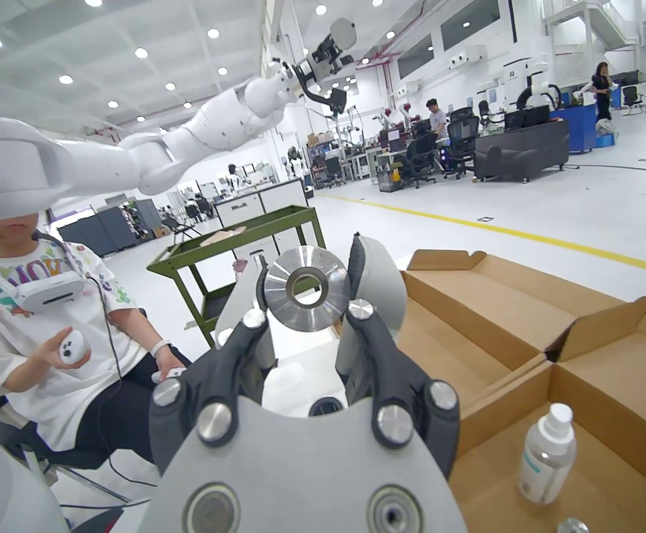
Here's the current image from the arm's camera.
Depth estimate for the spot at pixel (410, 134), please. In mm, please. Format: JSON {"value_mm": 4257}
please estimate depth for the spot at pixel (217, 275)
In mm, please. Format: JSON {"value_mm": 2962}
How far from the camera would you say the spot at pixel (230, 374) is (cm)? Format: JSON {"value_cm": 6.9}
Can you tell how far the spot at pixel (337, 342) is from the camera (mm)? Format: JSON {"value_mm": 380}
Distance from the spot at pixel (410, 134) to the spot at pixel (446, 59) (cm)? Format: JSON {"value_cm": 233.9}
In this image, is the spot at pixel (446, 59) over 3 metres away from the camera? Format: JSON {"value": true}
